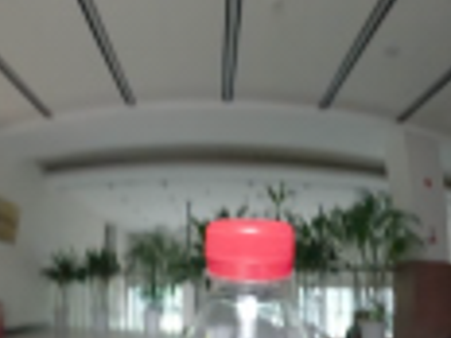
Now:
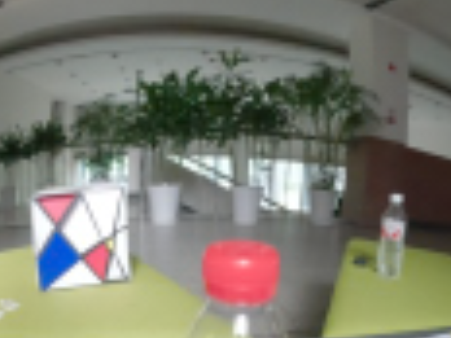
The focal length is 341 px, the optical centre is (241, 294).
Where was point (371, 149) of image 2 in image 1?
[416, 273]
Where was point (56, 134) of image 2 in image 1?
[110, 262]
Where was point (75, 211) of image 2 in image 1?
out of view
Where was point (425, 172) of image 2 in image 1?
out of view
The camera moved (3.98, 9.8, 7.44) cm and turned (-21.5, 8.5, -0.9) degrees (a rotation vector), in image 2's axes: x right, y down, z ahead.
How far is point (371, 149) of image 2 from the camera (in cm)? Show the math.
In image 1: (416, 273)
Lens distortion: too large to triangulate
Depth by eye ≈ 377.0 cm
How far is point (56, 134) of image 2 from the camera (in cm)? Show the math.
In image 1: (110, 262)
Lens distortion: too large to triangulate
Depth by eye ≈ 474.5 cm
